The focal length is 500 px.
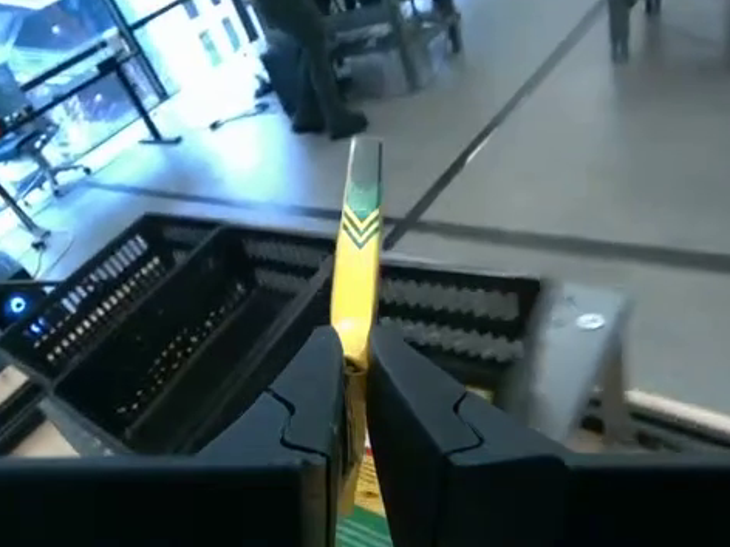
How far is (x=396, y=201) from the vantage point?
2424 millimetres

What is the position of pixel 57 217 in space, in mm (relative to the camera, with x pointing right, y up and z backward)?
(-2540, 468, -3926)

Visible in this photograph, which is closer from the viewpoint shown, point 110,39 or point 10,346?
point 10,346

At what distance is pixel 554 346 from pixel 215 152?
12.972ft

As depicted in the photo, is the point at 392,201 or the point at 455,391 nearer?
the point at 455,391

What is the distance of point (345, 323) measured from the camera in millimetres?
108

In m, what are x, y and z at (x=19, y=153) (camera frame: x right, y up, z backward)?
(-2.827, 0.983, -3.839)

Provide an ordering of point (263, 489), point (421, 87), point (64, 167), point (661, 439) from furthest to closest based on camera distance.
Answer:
1. point (64, 167)
2. point (421, 87)
3. point (661, 439)
4. point (263, 489)

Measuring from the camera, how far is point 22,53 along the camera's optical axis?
3.720 m

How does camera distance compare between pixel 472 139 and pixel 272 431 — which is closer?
pixel 272 431

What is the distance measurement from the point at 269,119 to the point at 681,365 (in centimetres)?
342.2

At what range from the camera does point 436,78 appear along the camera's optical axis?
11.509 feet

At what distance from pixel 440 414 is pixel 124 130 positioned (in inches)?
199.63

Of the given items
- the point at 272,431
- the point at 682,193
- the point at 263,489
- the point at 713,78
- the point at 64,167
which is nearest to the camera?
the point at 263,489

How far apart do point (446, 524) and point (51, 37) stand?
4970 millimetres

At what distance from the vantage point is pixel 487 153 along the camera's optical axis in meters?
2.507

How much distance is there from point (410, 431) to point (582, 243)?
1903 millimetres

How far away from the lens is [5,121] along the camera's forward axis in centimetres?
364.3

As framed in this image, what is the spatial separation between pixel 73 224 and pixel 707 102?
3.918 m

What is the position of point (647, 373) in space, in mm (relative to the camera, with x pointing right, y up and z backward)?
(724, -258, -1375)

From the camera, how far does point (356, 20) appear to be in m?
3.397

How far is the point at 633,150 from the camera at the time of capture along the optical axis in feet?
7.038

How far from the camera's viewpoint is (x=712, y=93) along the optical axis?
2.275 meters
